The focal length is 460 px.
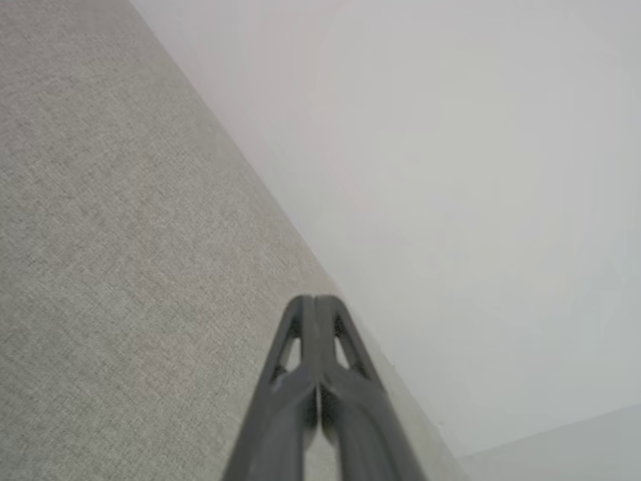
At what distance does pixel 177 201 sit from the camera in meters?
0.278

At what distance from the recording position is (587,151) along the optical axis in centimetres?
55.4

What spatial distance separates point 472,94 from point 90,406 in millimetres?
498

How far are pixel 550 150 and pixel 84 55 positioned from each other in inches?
20.00

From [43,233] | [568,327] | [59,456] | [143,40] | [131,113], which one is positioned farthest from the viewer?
[568,327]

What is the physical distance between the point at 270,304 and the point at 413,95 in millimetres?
345

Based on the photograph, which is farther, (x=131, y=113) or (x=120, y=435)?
(x=131, y=113)

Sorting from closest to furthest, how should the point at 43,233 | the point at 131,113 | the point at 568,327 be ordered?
the point at 43,233
the point at 131,113
the point at 568,327

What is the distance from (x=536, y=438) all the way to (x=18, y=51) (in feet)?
3.127

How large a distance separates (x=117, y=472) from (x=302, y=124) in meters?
0.458

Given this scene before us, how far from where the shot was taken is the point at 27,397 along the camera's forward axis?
0.163 metres

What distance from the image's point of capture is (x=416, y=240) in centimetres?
64.4

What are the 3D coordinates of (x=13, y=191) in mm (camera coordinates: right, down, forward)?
(-129, -21, 191)

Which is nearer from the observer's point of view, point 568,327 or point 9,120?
point 9,120

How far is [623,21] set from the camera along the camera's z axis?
0.476 m

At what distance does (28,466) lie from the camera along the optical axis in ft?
0.506

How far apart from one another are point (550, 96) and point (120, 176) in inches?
18.91

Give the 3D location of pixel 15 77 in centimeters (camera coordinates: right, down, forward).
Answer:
(-14.9, -8.0, 22.1)

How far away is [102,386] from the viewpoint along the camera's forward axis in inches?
7.29

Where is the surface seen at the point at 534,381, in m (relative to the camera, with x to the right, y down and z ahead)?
(0.360, 0.236, 0.773)

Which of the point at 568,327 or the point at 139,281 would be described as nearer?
the point at 139,281

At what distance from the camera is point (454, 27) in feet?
1.620

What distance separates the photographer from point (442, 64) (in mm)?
515
